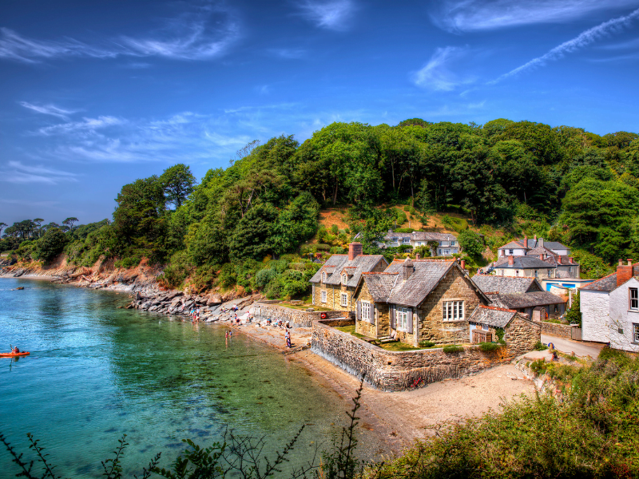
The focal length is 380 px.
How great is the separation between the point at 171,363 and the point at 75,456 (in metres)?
13.2

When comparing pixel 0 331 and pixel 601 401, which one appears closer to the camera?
pixel 601 401

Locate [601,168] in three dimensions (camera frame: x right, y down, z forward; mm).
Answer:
(56960, -14462, 77375)

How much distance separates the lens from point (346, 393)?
22484 millimetres

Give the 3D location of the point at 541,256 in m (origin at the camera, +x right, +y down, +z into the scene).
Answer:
(30.19, 2.34, 52.09)

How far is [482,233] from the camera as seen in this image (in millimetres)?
71188

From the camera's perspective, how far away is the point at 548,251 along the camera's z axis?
177ft

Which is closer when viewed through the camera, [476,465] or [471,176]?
[476,465]

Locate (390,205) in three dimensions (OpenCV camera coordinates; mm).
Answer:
(14717, -7067, 79625)

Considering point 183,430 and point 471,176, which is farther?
point 471,176

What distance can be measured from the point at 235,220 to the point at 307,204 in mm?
13124

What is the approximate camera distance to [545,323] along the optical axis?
94.4 ft

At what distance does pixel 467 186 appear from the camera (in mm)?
72438

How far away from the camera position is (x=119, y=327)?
4391 cm

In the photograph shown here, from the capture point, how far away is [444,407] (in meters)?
19.2

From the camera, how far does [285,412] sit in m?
20.3

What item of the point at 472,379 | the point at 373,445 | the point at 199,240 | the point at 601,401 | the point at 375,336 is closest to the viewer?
the point at 601,401

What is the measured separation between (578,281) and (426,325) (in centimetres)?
2507

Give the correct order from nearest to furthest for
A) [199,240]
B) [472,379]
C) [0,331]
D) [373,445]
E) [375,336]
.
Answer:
[373,445] < [472,379] < [375,336] < [0,331] < [199,240]

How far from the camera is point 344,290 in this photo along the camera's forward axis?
38.0 metres

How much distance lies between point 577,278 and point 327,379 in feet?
147

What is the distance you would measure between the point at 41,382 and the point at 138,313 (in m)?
29.2

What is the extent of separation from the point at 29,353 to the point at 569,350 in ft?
136
